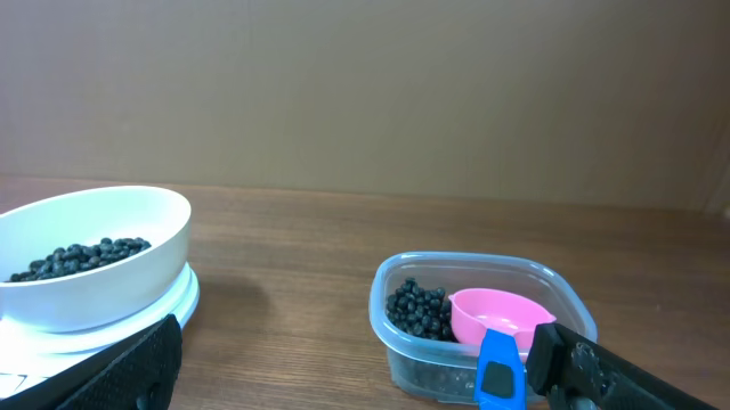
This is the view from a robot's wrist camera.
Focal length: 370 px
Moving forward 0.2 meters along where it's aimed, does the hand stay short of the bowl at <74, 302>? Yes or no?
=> no
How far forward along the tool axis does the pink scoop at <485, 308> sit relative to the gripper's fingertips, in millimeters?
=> 181
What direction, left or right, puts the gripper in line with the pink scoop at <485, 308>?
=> right
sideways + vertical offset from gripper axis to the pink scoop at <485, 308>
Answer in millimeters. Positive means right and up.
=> [106, -142]
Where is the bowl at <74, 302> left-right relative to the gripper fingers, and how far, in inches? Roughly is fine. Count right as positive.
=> -8
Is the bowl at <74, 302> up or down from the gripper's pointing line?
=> down
